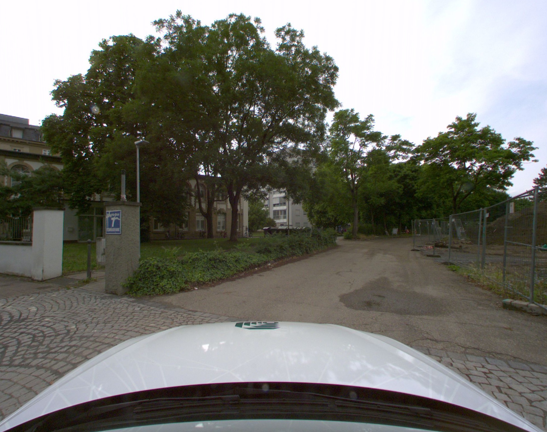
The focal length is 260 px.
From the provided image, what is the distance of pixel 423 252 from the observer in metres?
17.1

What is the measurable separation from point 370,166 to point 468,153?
7.74m

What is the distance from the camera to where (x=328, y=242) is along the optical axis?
1952 cm

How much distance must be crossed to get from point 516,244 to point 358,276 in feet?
11.5

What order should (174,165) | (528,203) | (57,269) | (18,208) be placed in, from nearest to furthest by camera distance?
1. (528,203)
2. (57,269)
3. (174,165)
4. (18,208)

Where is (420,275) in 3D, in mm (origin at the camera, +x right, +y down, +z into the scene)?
(4290, 1758, 8180)

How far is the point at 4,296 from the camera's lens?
16.9 feet

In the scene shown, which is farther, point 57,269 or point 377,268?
point 377,268

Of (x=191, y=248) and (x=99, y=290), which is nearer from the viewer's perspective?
(x=99, y=290)

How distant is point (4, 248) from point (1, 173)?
46.7 ft

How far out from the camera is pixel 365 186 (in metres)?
34.6

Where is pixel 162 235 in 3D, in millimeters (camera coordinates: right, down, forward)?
(-12517, 2143, 28674)

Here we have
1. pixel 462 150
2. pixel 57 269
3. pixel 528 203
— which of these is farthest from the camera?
pixel 462 150

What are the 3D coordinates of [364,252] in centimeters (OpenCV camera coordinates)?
(534, 216, 1627)

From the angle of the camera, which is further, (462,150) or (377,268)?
(462,150)

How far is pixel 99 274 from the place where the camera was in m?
7.39

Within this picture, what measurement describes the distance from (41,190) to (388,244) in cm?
2721

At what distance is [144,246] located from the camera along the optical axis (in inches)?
690

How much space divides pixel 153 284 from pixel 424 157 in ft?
92.2

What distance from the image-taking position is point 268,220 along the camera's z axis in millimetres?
60842

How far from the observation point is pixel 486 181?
23048 millimetres

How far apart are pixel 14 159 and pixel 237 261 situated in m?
25.3

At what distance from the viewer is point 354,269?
9306 mm
